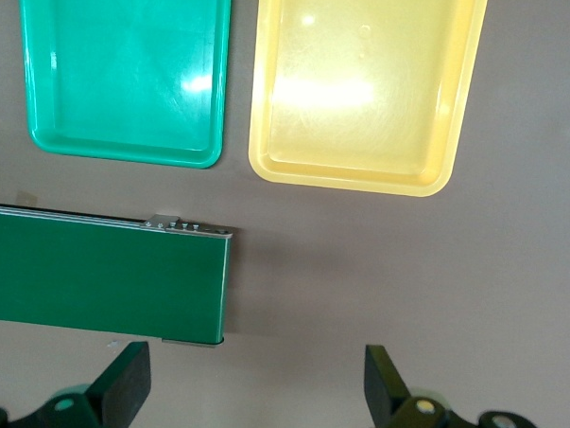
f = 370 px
Question: Is the point at (x=337, y=339) less than 100 centimeters out from the lens? (Y/N)
Answer: Y.

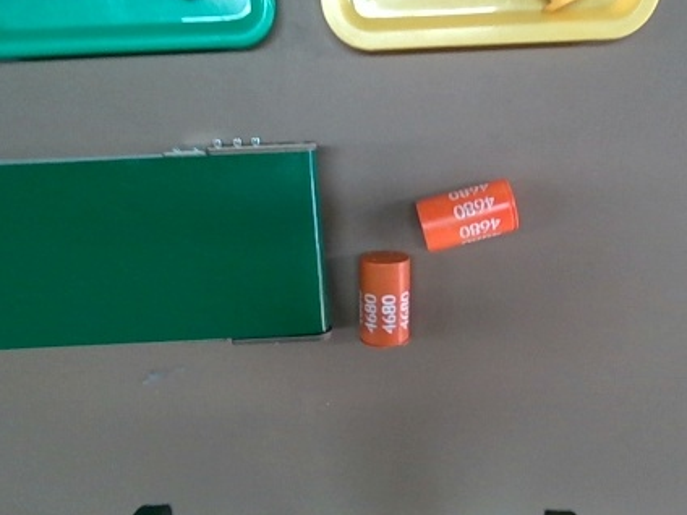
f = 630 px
Question: Is the point at (x=478, y=387) less than 27 centimeters out from the lens? (Y/N)
Answer: N.

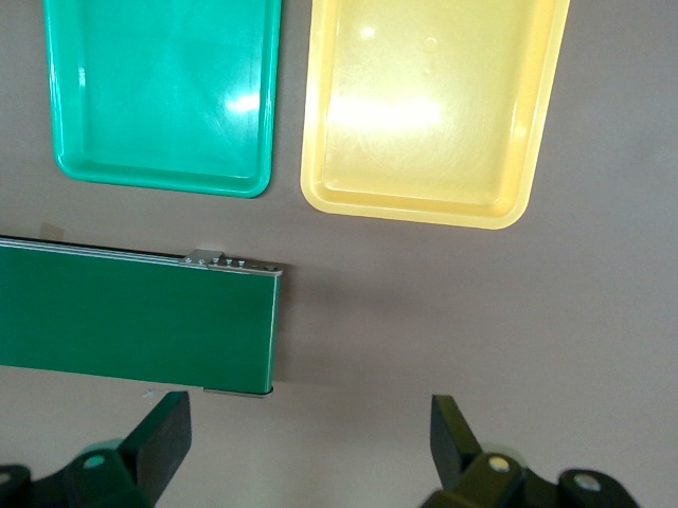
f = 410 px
Question: Is the point at (x=512, y=486) less than 5 centimeters out from the lens? (Y/N)
Answer: N.

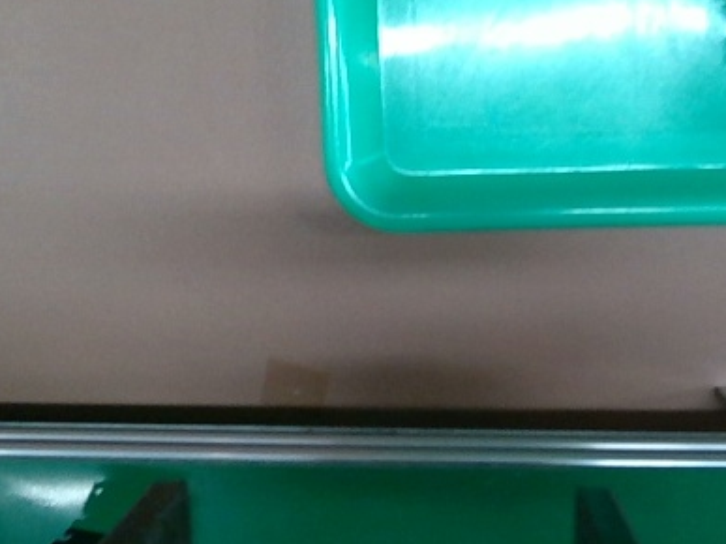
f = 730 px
Question: Is the point at (x=184, y=98) less than 20 centimeters out from the lens? (Y/N)
Answer: N.

